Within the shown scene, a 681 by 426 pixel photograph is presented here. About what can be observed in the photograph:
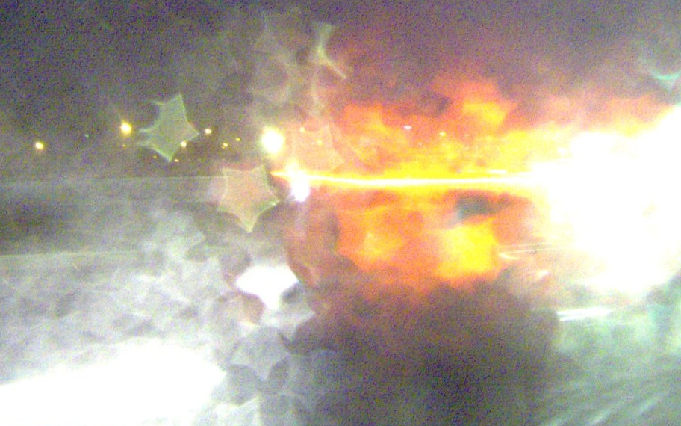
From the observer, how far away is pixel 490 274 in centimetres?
366

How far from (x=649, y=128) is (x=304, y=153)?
10.1 metres

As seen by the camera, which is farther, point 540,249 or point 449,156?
point 449,156

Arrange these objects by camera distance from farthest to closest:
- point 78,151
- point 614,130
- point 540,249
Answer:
point 614,130
point 78,151
point 540,249

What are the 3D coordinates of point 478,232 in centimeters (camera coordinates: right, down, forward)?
(75, 10, 408)

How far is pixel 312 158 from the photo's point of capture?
12849mm

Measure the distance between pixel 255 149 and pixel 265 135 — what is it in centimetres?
37

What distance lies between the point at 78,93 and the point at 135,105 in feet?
11.9

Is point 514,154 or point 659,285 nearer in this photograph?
point 659,285

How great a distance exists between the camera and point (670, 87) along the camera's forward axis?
48.1 feet

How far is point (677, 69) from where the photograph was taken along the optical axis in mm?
14332

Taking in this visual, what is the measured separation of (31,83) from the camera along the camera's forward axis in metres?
11.6

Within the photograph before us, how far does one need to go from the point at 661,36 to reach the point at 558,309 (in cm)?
1344

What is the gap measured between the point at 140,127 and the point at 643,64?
10368 millimetres

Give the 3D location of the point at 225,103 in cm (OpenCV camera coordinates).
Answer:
(-259, -236, 1626)

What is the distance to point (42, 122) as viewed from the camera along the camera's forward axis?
1197cm

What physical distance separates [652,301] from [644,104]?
51.4 ft

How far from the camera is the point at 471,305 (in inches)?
144

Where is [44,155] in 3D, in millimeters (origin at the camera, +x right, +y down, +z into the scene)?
(-4695, -889, 11466)

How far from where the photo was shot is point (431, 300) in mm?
3512

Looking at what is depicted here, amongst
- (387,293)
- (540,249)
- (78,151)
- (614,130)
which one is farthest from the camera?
(614,130)

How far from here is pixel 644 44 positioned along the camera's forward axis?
609 inches
